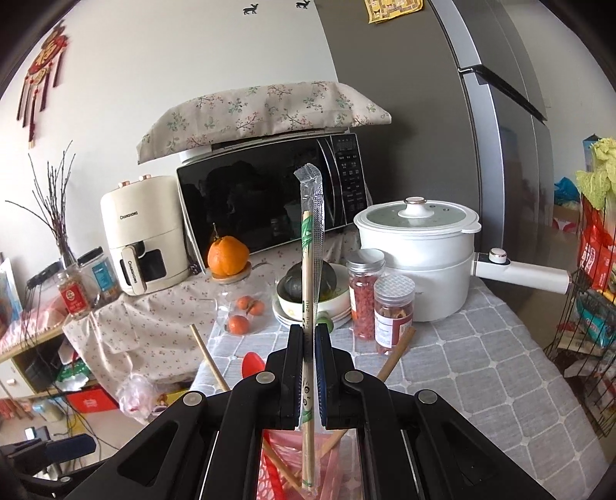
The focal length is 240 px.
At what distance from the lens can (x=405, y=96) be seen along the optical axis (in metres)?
0.499

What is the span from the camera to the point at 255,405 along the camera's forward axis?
6.2 cm

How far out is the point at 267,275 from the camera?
525mm

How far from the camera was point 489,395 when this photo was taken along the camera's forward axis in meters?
0.215

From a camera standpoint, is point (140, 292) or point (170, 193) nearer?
point (140, 292)

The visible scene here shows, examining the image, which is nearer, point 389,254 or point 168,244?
point 389,254

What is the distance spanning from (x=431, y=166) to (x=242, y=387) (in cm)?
67.6

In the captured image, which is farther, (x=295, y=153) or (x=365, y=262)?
(x=295, y=153)

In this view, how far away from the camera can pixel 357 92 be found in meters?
0.456

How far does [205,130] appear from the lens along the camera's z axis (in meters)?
0.380

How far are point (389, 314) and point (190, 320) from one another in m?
0.496

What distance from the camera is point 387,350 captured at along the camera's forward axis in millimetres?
334

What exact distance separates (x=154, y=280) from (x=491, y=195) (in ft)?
2.740

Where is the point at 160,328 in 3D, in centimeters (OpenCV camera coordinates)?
(-39.5, 15.2, 52.6)

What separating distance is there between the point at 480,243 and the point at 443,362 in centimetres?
35.9

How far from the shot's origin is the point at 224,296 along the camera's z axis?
1.412ft

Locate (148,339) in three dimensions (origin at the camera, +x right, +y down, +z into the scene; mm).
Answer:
(-431, 185, 508)

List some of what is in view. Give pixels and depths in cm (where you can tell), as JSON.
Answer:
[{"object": "fridge", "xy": [497, 127]}, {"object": "white pot", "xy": [418, 246], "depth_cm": 31.4}, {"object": "holder", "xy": [339, 465]}]
